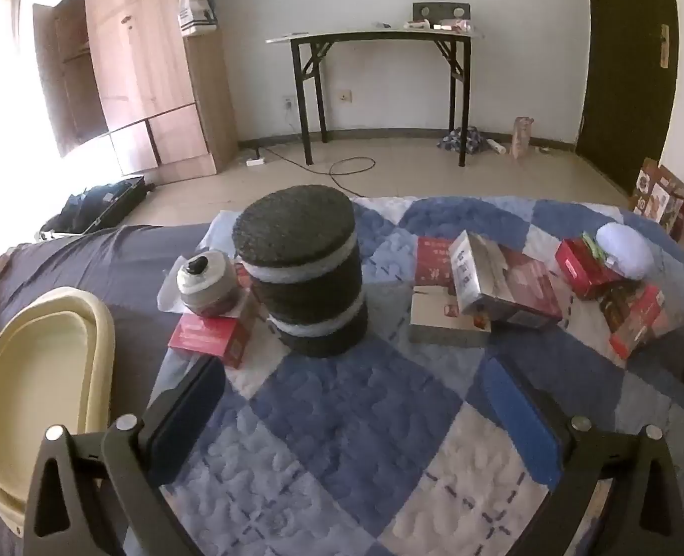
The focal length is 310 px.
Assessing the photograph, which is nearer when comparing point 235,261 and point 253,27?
point 235,261

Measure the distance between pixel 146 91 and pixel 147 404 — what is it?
1.864 metres

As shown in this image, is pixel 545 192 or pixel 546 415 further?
pixel 545 192

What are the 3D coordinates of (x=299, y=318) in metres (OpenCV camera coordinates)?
(-0.026, 0.025, 0.189)

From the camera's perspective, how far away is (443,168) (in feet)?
4.939

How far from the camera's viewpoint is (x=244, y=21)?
1.351 m

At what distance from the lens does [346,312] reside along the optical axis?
20.2cm

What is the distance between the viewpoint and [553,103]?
148.9 centimetres

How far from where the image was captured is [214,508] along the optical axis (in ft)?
0.506

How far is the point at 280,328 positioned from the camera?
0.693 feet

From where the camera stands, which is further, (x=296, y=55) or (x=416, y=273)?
(x=296, y=55)

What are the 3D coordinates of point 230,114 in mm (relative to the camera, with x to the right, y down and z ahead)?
(-760, -1090, 1765)

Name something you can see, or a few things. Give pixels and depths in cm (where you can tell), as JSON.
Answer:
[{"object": "cream oval tray", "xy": [43, 390]}, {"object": "red box", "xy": [212, 335], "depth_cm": 22.3}]

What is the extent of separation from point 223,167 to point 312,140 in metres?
0.608

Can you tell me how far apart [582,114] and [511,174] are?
38.27 inches

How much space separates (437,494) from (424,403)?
0.066m

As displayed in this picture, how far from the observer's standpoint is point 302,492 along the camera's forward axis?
16.4 centimetres

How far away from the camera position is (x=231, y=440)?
190mm
